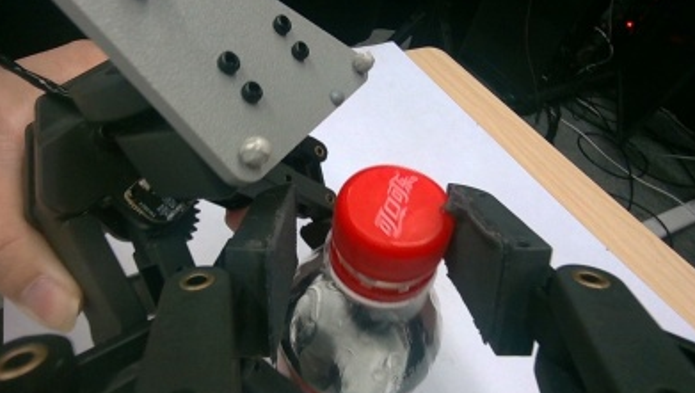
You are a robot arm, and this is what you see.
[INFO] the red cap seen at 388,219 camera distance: 4.0 in.
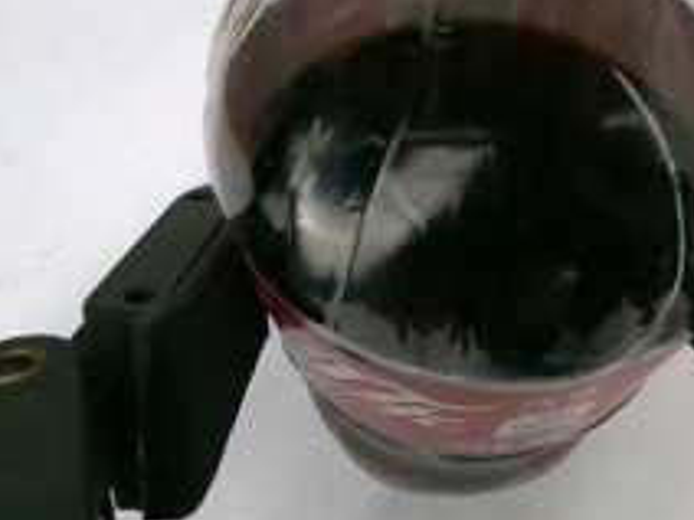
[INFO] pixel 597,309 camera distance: 2.8 in.
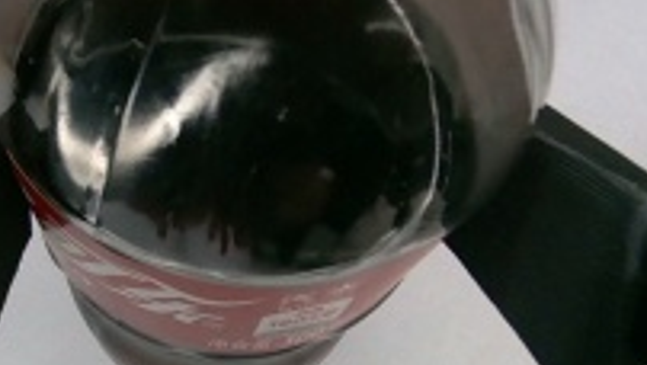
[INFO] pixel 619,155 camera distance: 3.7 in.
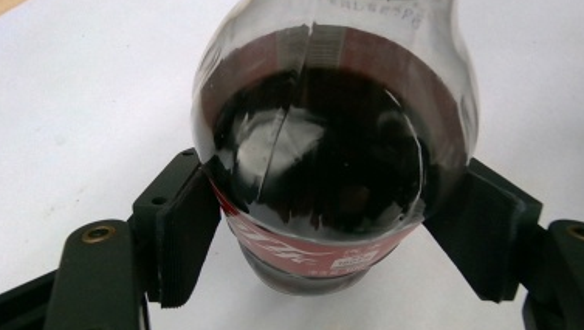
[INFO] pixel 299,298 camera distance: 7.1 in.
